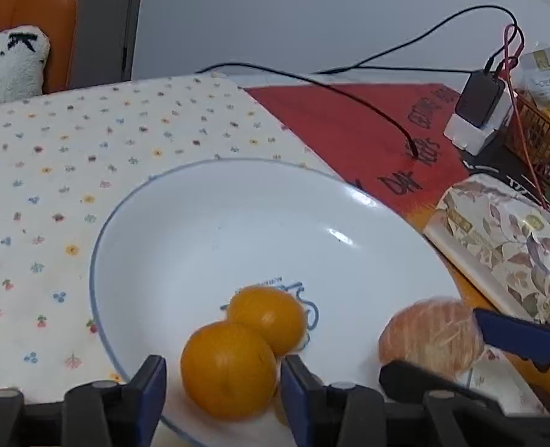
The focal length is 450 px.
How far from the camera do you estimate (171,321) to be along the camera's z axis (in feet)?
0.742

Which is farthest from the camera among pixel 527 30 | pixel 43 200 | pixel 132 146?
pixel 527 30

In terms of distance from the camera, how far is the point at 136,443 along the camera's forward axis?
9.5 cm

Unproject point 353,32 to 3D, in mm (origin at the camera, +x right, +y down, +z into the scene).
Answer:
(177, -415, 910)

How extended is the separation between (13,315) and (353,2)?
3.003ft

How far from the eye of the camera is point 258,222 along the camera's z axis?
0.954 feet

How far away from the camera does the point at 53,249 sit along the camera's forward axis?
24.5 centimetres

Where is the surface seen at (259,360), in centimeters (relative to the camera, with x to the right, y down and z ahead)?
(-0.6, 5.5, 17.6)

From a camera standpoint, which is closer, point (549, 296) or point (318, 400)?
point (318, 400)

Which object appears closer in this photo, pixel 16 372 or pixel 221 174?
pixel 16 372

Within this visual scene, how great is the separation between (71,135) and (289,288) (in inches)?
8.61

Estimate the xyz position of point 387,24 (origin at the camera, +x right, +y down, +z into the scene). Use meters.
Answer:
(0.237, -0.407, 0.840)

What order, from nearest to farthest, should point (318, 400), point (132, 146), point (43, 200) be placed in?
point (318, 400) → point (43, 200) → point (132, 146)

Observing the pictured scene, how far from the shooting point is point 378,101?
0.569 metres

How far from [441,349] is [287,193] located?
0.494ft

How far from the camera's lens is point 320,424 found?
0.101m

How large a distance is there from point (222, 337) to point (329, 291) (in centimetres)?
11.0

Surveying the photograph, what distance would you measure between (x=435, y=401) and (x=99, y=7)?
1757 millimetres

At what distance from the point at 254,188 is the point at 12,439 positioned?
0.236 metres

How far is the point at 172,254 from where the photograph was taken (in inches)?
9.90

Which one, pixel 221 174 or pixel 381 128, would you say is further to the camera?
pixel 381 128

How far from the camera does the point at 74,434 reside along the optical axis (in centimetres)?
7.2

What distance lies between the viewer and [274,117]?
0.441 m
